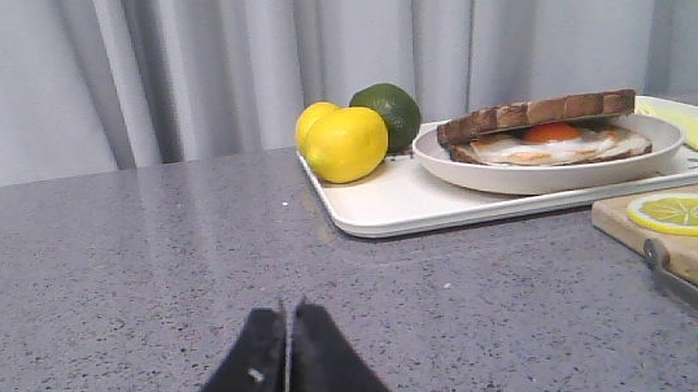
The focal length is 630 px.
Operator: Does the yellow lemon at (348, 143) measure wider than 0.1 meters across?
Robot: no
Operator: From the camera, how far is the top bread slice at (509, 117)? Answer in a sentence.
Robot: The camera is 0.479 meters from the top bread slice at (509, 117).
Operator: Quick one: the round white plate at (504, 179) or the yellow lemon at (348, 143), which is farther out from the camera? Tell me briefly.
Robot: Probably the yellow lemon.
Operator: distance from the white tray at (400, 201) to the yellow lemon at (348, 143)? Answer in a sentence.
Robot: I'd say 0.069 meters.
